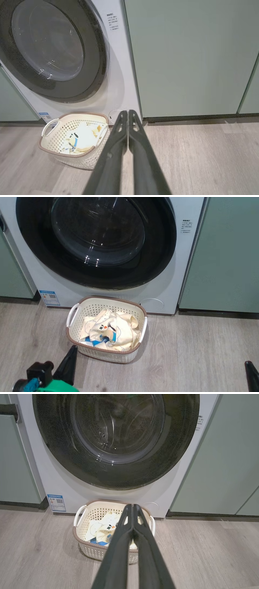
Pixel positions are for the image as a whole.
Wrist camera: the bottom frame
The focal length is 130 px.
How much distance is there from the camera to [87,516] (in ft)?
1.958

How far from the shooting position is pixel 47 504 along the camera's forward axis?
0.730 metres

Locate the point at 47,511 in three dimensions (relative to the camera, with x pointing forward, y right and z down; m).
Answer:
(0.718, -0.437, 0.110)

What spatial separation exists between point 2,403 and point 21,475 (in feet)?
0.862

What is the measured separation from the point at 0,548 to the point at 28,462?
1.262ft

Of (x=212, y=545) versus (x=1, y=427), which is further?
(x=212, y=545)

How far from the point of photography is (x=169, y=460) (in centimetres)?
46.5

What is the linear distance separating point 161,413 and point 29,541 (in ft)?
2.407

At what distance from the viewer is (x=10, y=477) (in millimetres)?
539

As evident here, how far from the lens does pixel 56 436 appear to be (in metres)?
0.418

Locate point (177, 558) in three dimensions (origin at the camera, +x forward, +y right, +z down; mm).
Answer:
(585, 213, 298)

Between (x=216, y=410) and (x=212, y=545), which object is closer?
(x=216, y=410)

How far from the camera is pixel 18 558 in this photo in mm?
523

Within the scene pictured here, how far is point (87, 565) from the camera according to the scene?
524mm

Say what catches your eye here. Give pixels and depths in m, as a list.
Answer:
- basket (88,551): 0.491 m

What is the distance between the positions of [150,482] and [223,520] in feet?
2.127

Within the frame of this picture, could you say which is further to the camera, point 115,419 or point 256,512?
point 256,512

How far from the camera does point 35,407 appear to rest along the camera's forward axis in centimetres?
35.1
